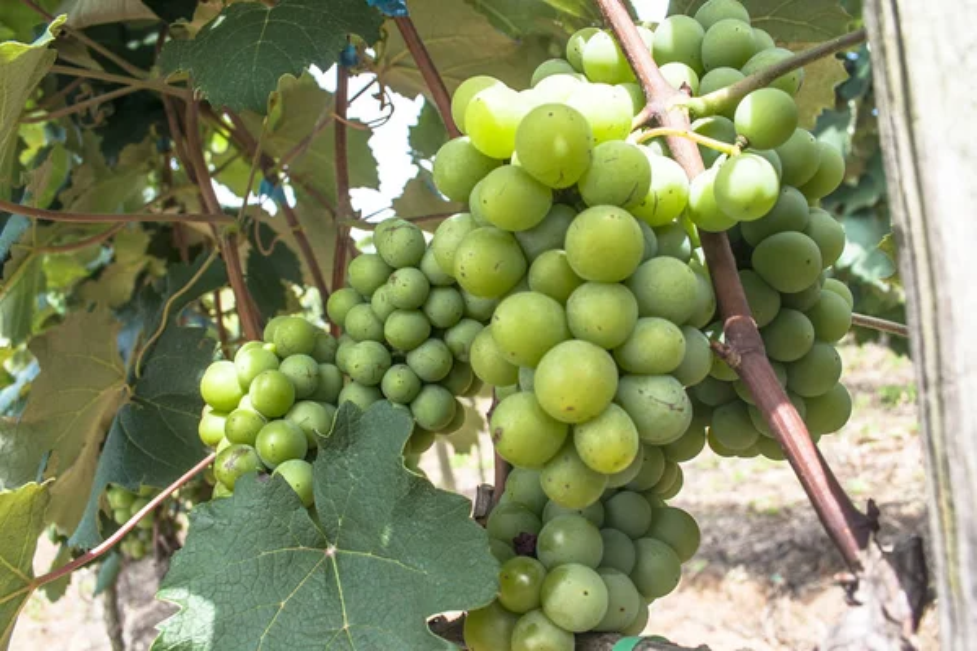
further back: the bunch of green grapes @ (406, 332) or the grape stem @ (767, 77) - the bunch of green grapes
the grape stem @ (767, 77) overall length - 6.1 centimetres
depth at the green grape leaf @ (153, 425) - 54.0 centimetres
